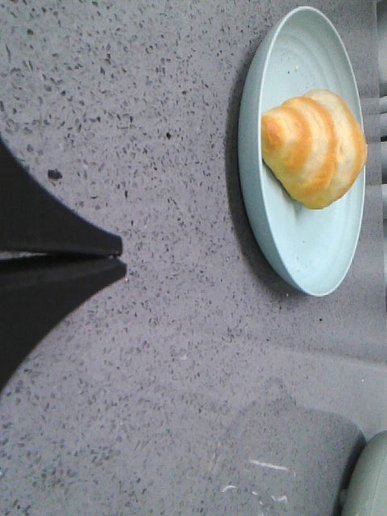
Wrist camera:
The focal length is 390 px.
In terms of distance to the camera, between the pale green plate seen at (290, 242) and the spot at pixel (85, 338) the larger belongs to the pale green plate seen at (290, 242).
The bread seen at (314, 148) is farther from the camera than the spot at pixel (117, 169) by 3 in.
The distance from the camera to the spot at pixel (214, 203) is 9 in.
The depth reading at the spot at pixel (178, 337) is 8 in.
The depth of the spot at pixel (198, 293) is 9 in.
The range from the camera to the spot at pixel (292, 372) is 13 in.
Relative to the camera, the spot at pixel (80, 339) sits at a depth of 6 in.
